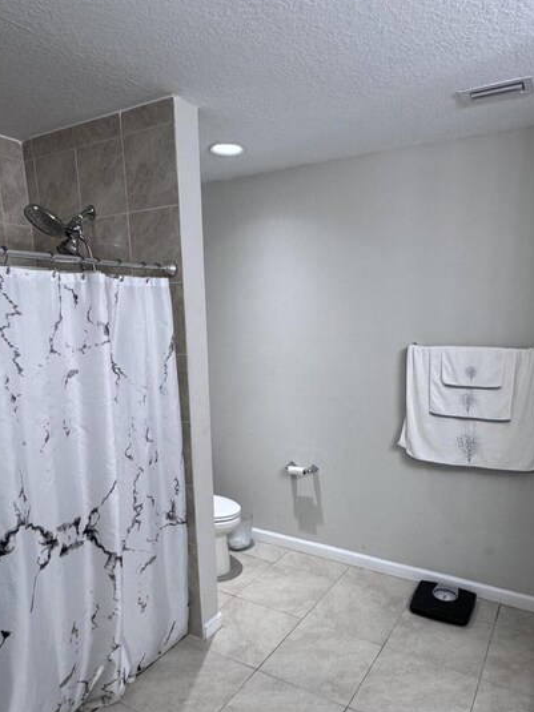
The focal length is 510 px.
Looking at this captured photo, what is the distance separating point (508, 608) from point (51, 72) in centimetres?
286

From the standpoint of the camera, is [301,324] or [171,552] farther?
[301,324]

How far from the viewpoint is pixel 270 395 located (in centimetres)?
298

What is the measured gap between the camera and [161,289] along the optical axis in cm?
197

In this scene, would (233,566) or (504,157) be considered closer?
(504,157)

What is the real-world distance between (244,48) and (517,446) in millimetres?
1868

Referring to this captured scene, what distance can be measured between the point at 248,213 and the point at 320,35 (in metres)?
1.43

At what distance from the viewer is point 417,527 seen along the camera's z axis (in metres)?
2.56

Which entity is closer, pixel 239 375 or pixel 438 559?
pixel 438 559

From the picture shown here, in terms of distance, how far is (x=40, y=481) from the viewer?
5.19 feet

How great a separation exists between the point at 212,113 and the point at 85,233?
68cm

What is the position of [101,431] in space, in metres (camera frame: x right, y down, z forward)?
(-0.57, 0.27, 1.76)

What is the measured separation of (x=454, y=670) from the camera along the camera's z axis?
190 centimetres

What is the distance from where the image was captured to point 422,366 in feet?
8.06

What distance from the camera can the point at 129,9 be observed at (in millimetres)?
1442

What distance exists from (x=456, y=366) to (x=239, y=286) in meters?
1.32

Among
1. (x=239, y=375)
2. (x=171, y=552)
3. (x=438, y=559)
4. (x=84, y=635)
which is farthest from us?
(x=239, y=375)

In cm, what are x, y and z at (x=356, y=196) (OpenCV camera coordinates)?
(44, -76, 262)

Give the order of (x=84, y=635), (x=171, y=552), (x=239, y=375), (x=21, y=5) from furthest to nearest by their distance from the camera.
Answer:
(x=239, y=375) → (x=171, y=552) → (x=84, y=635) → (x=21, y=5)

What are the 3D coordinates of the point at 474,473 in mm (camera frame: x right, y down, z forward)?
(1015, 577, 2383)

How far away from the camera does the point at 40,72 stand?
176 centimetres

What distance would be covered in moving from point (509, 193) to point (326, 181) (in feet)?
2.86

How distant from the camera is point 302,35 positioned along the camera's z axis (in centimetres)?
155
